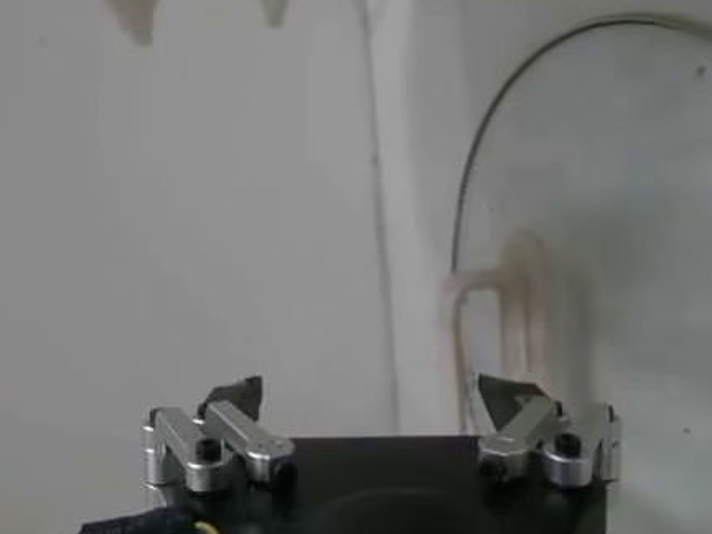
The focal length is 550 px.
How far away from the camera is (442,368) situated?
1.476 ft

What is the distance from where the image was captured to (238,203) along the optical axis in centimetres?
55.1

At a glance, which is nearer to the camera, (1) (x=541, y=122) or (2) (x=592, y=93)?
(2) (x=592, y=93)

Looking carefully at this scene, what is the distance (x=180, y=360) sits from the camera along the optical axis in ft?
1.824

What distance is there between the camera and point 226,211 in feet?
1.803

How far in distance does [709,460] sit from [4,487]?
1.994 ft

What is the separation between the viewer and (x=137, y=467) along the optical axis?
559mm

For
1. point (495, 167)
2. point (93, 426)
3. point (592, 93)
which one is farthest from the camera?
point (93, 426)

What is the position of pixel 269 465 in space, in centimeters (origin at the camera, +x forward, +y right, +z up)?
(14.9, -2.4, -5.5)

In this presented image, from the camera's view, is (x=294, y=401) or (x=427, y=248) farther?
(x=294, y=401)

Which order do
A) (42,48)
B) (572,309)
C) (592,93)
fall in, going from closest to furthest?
1. (592,93)
2. (572,309)
3. (42,48)

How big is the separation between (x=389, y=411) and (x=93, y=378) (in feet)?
1.030

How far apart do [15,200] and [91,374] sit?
186 millimetres

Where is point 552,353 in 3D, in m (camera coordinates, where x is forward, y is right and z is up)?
(0.278, 0.099, -0.044)

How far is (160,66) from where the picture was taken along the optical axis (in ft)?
1.715

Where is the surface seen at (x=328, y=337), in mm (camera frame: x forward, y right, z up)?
(584, -30, -75)

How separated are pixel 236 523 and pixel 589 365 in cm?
18.1

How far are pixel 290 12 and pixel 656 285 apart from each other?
1.509 feet

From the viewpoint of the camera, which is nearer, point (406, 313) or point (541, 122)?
point (541, 122)

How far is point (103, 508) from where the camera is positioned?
556 millimetres

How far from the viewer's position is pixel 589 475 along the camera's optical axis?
0.154 m

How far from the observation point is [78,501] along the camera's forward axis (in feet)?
1.806

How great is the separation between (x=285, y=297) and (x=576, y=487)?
44.0cm
